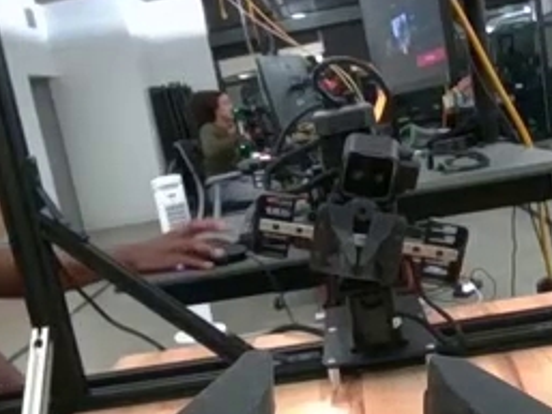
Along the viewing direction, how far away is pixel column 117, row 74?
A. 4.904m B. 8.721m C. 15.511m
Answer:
A
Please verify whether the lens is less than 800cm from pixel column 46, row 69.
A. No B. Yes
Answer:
B
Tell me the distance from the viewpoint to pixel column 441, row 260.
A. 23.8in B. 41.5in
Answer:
A
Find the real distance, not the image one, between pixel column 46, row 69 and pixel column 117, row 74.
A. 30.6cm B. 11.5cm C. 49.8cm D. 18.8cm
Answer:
C
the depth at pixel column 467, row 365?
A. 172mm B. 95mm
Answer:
B
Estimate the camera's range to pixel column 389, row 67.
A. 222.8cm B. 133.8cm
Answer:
B
